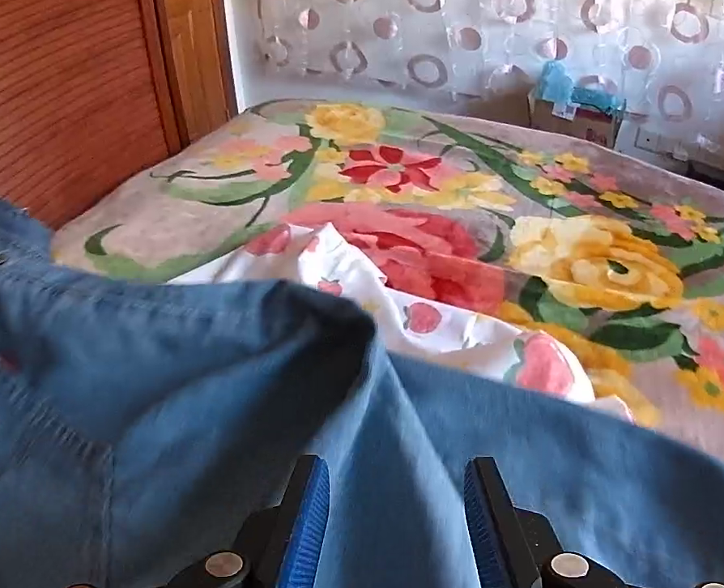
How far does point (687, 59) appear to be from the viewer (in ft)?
4.227

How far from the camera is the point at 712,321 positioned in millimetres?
637

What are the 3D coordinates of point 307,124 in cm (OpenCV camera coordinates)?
(-13.2, -40.2, 115.9)

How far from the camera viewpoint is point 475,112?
5.746 ft

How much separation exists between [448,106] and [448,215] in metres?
1.090

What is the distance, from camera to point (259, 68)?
198.7cm

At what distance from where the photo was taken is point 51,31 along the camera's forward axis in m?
0.775

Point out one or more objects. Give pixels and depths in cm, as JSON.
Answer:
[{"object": "big flowery blanket", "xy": [562, 246], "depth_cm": 79.0}]

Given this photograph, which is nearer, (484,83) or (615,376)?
(615,376)

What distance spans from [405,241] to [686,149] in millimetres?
1289

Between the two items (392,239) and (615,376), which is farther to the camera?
(392,239)

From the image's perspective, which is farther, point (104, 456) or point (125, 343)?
point (125, 343)

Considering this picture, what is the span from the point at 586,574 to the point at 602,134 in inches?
64.40

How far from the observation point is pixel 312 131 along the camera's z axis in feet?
3.705

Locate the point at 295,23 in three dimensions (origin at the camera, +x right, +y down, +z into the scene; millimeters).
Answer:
(-271, -1067, 1800)

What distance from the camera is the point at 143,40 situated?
1006 millimetres

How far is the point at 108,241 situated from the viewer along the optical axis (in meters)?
0.797

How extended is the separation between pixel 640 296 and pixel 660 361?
0.141 metres
